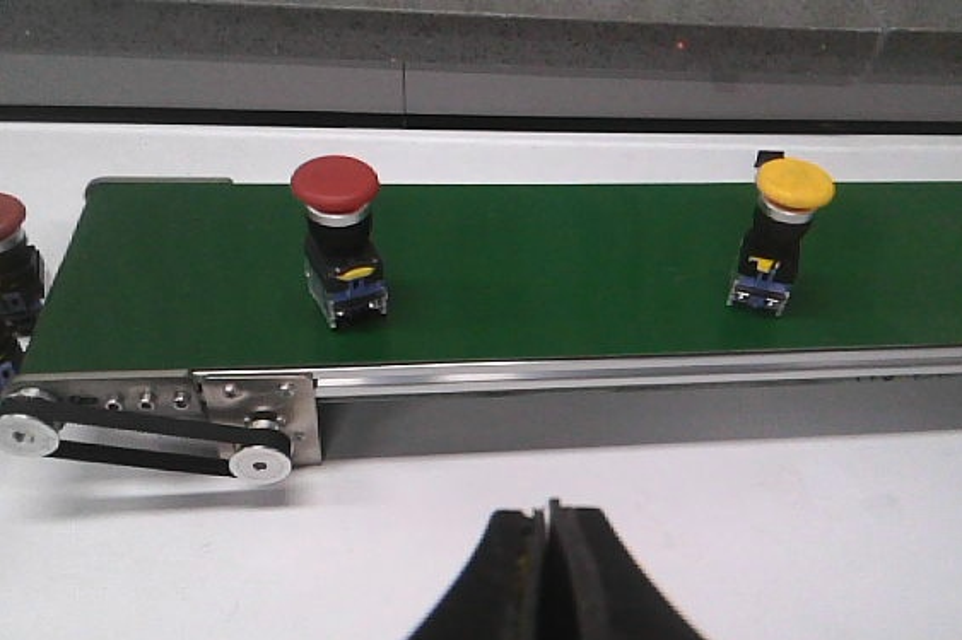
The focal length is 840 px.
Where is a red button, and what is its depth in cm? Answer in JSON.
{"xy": [330, 183], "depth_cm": 37.2}
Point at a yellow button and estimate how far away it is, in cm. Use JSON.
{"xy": [793, 183], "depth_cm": 39.8}
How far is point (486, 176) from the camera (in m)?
0.631
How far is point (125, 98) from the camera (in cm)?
63.1
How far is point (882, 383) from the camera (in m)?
0.515
